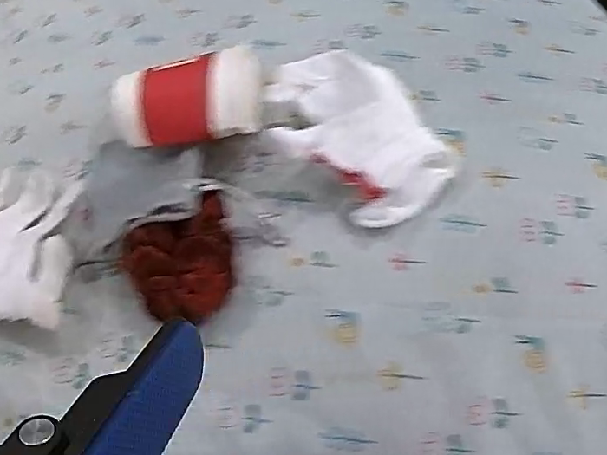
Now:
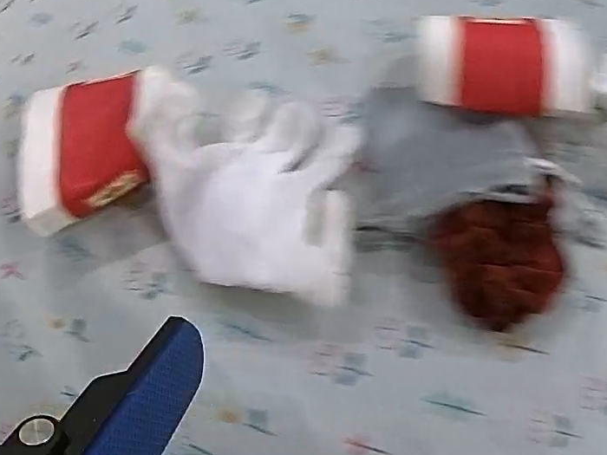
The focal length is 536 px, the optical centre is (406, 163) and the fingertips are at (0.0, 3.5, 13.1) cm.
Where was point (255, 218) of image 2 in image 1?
out of view
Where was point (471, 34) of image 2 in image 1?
[148, 82]
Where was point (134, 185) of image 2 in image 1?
out of view
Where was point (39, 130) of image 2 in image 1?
out of view
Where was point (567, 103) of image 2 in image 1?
[230, 122]
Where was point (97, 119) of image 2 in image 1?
out of view
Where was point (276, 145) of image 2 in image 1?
[28, 207]
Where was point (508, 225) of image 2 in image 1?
[174, 241]
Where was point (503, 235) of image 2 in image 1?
[165, 250]
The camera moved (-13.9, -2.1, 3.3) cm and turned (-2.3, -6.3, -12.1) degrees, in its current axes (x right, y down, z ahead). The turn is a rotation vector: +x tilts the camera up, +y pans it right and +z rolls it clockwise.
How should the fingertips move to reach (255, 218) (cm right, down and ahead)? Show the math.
Match in image 1: out of view, so can't triangulate
Depth by eye: about 21.7 cm
Right of the camera: about -6.3 cm
Down from the camera: about 2.3 cm
From the fingertips = (right, down, depth) - fingertips = (-6.3, 2.3, 21.7) - (0.0, 3.5, 13.1) = (-6.3, -1.2, 8.6) cm
If I closed now, would that point be between the fingertips? no
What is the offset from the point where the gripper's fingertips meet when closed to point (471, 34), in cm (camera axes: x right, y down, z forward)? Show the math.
Match in image 1: (148, 82)
Lens distortion: too large to triangulate
Depth by eye: about 26.9 cm
Right of the camera: about 3.4 cm
Down from the camera: about -6.7 cm
From the fingertips = (right, down, depth) - fingertips = (3.4, -6.7, 26.9) - (0.0, 3.5, 13.1) = (3.4, -10.2, 13.8) cm
If I closed now, would that point be between the fingertips? no
